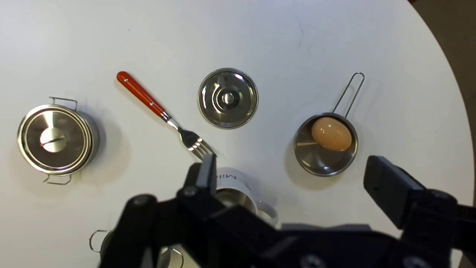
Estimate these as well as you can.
For someone facing the camera, would it be right to tell them the brown egg at pixel (332, 134) is on their right compared to the mug at pixel (231, 179)?
Options: yes | no
no

To get the red-handled fork at pixel (139, 93) out of the picture by the shortest sideways route, do I slide it right or left?
Options: left | right
left

Is the red-handled fork at pixel (139, 93)'s pixel x-coordinate less than half the image width?
Options: yes | no
yes

Would the lidded pot at pixel (54, 139) get closer to the centre if the camera's view shifted right?
Options: yes | no
no

